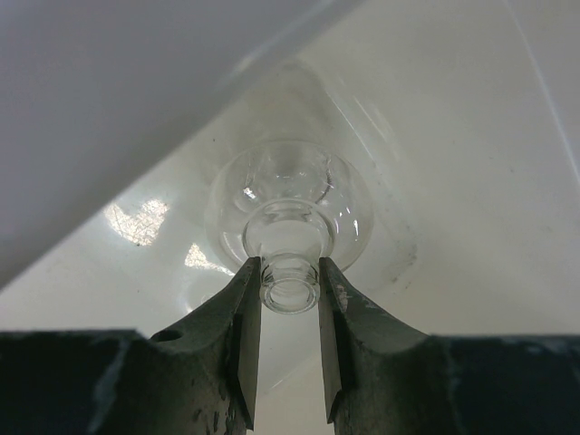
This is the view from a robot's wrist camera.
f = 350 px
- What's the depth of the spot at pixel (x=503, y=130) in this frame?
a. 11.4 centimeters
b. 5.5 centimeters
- a
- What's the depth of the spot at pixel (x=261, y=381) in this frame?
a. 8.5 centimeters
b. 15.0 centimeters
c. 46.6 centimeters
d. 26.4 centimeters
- d
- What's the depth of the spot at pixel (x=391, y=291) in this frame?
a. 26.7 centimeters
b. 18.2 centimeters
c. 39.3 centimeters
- a
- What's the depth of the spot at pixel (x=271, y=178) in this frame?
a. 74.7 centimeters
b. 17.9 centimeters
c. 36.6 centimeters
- b
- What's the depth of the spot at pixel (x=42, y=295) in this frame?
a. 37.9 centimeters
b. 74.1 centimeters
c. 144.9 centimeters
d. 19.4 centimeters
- d
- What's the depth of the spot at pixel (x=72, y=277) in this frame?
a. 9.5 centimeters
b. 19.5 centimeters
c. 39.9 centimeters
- b
